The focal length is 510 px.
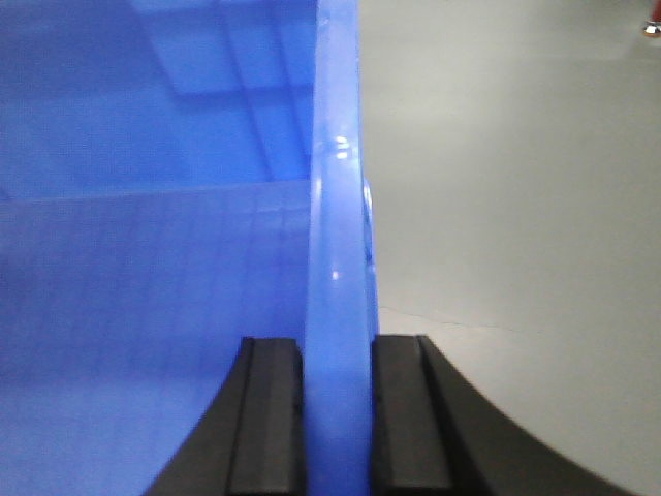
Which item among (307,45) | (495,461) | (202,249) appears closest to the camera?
(495,461)

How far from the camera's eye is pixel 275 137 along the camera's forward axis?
0.302 m

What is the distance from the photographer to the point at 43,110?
0.925 feet

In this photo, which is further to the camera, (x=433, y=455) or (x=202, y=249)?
(x=202, y=249)

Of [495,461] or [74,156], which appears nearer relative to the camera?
[495,461]

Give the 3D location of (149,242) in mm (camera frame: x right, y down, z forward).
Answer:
(-119, 7, 338)

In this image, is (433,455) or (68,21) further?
(68,21)

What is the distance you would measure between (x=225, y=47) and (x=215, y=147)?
2.94 inches

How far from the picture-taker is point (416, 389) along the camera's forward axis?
9.5 cm

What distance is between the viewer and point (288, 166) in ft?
1.030

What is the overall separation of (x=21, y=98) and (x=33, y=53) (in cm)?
2.8

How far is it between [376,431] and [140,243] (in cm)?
28.2

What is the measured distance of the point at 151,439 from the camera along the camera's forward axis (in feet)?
0.948

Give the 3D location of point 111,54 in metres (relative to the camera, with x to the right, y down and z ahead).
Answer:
(-0.105, -0.086, 0.248)

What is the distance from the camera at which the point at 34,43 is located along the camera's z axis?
0.284m

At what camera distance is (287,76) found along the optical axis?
0.264m

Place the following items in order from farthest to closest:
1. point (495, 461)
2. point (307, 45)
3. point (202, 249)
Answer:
point (202, 249), point (307, 45), point (495, 461)

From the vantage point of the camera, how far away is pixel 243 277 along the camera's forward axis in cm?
33.2

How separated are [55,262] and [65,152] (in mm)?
78

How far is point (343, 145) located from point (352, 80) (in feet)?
0.076

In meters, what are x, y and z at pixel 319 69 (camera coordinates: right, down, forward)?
(-0.003, -0.046, 0.145)

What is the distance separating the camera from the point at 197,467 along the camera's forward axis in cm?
7.3

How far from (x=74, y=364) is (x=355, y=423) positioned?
9.41 inches
